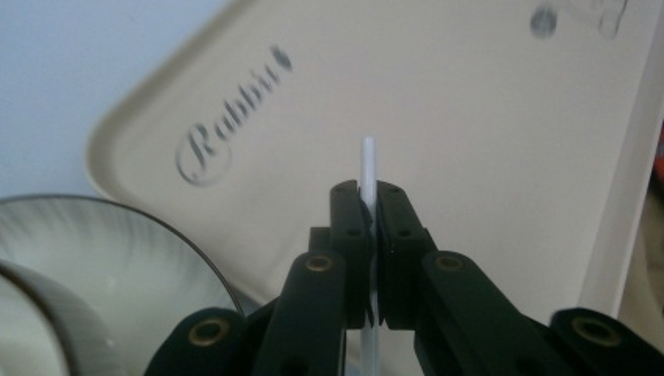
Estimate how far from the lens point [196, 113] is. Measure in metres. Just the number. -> 0.194
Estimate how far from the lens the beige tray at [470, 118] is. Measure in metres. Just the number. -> 0.210
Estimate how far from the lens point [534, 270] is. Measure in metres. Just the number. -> 0.175
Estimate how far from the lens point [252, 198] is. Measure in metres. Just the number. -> 0.177
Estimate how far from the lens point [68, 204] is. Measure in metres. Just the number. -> 0.142
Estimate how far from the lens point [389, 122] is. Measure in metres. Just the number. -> 0.203
